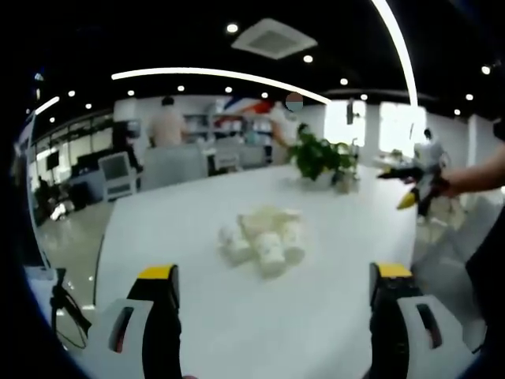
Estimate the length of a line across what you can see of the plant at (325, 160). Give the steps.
Physical span ≈ 31.4 cm
Edges: (294, 145), (345, 170)
Span in the image = √((345 - 294)² + (170 - 145)²) = 57 px
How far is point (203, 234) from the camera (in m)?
0.488
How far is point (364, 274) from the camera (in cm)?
32.3
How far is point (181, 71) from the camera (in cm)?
243.3
